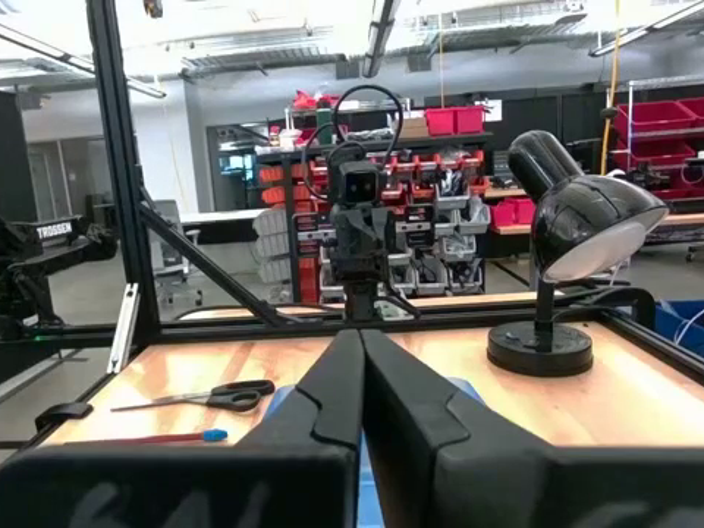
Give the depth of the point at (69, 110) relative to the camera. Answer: 4.6 metres.
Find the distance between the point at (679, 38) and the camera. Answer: Estimated at 4.9 metres.
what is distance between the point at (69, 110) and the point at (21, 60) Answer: The distance is about 0.6 metres.
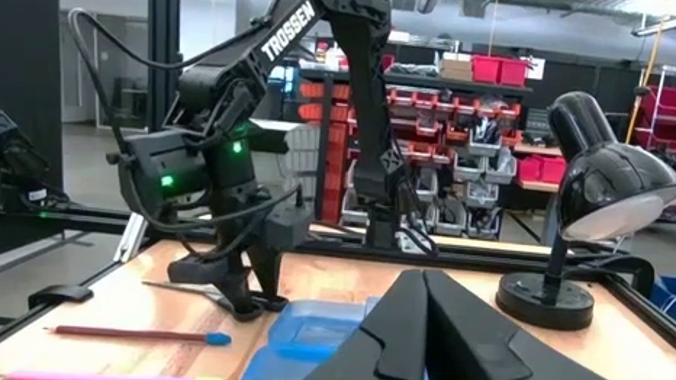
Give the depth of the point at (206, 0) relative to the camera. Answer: 4.8 metres.
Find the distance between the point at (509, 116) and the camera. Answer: Estimated at 2.2 metres.
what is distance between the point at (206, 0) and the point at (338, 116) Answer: The distance is about 3.0 metres.
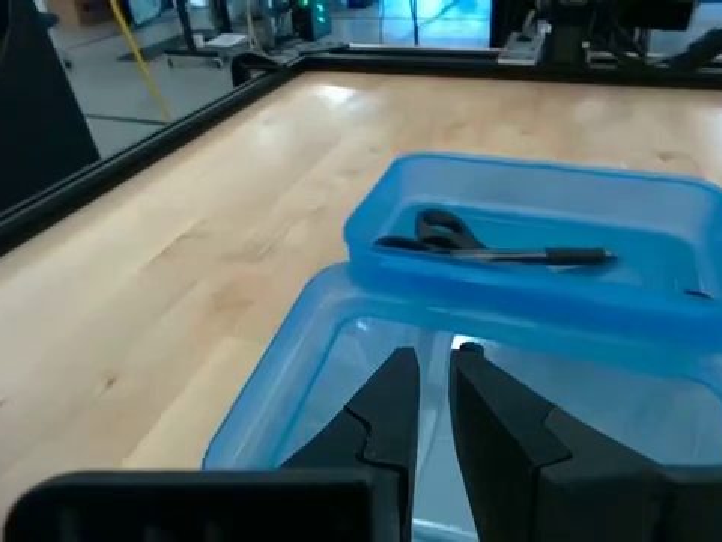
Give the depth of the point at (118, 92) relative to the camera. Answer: 3.8 metres.
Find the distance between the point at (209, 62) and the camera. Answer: Estimated at 4.3 metres.
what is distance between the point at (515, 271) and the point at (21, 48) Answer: The distance is about 2.5 metres.
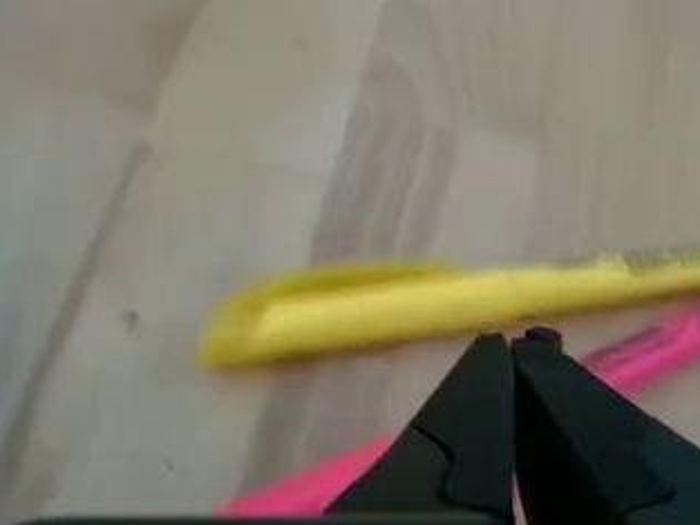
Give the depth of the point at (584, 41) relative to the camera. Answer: 0.2 metres.
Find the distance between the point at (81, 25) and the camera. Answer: Estimated at 0.2 metres.
